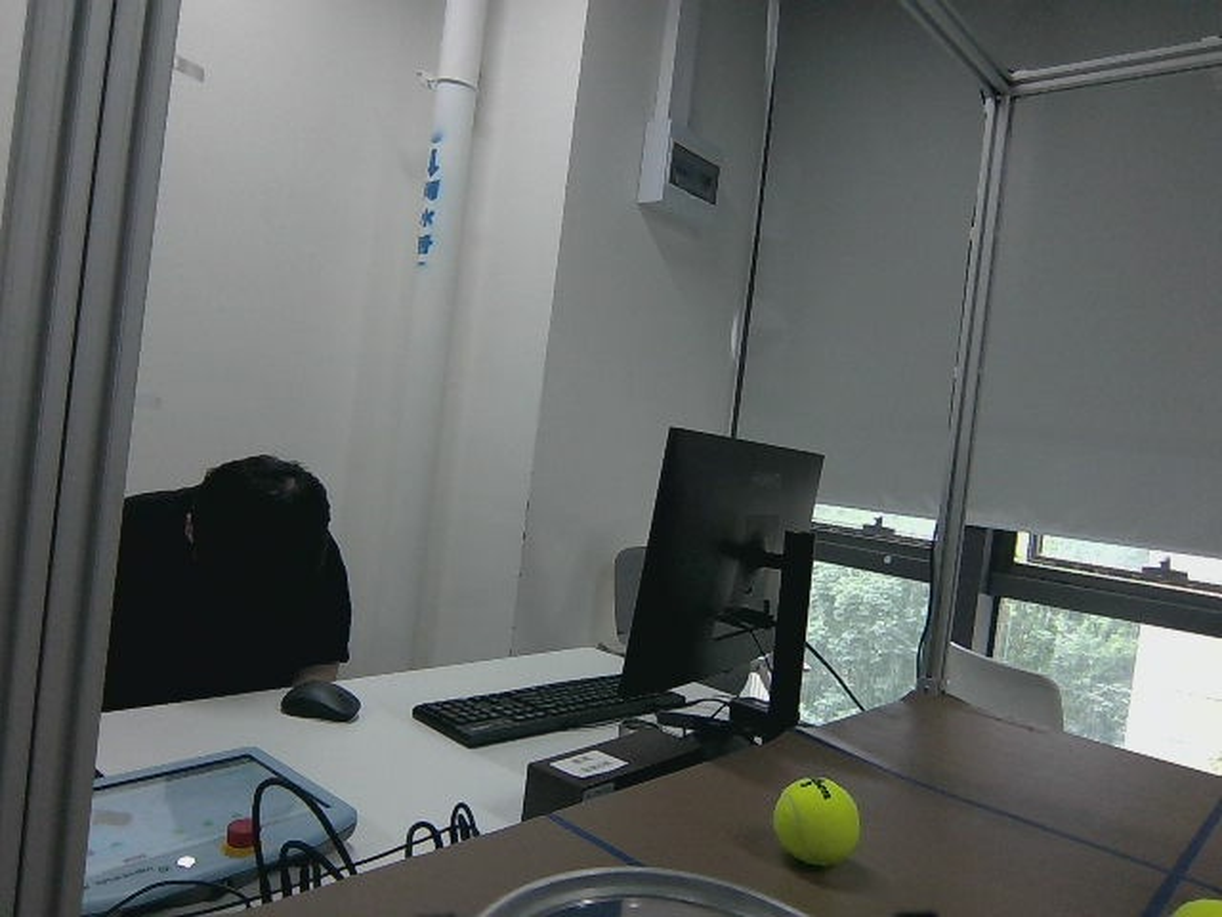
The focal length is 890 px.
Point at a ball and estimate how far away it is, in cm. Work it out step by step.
Location: (816, 822)
Edge pixels: (774, 821), (858, 821)
Size in pixels = 858 - 774 = 84 px
Physical size ≈ 6.7 cm
Distance from the camera = focal length · physical size / size in pixels = 890 · 6.7 / 84 = 71.0 cm
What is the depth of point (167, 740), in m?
1.060
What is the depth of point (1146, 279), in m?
2.428
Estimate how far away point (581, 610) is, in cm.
261.5
